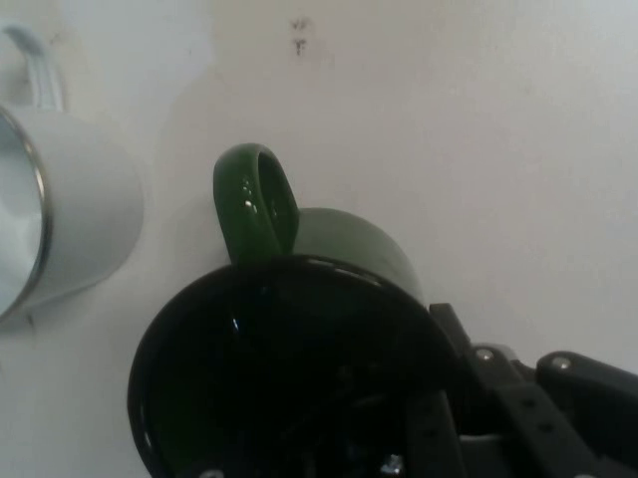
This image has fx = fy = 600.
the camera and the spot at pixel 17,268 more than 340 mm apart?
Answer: nope
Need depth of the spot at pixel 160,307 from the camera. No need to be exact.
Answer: 268 mm
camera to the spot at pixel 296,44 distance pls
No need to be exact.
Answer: 245 mm
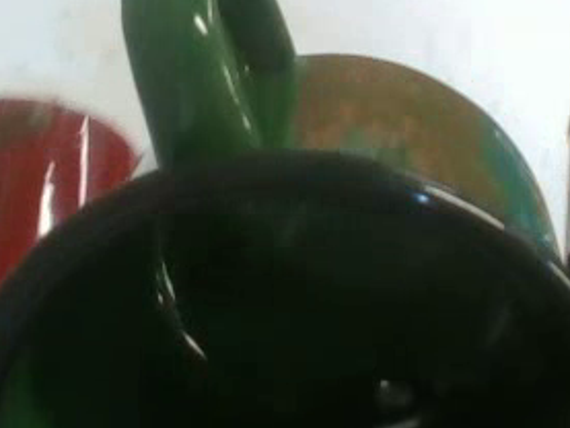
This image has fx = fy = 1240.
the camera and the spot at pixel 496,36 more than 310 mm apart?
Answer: yep
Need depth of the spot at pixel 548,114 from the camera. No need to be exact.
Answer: 603 mm
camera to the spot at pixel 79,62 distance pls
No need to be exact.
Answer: 578 mm
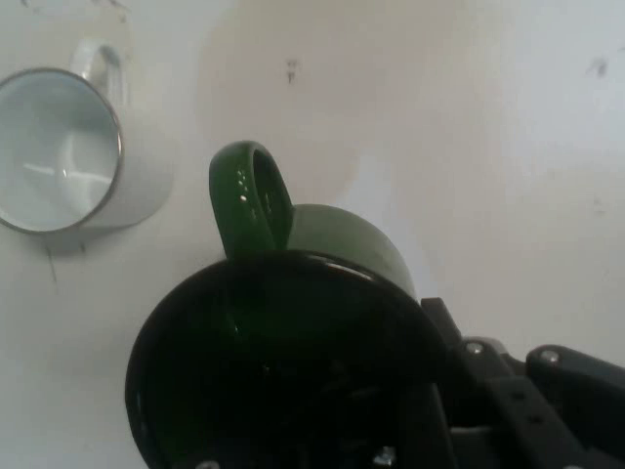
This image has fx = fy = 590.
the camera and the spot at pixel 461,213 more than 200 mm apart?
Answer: yep
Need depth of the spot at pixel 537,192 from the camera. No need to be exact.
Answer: 338 mm
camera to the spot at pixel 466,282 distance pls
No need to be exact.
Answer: 345 mm
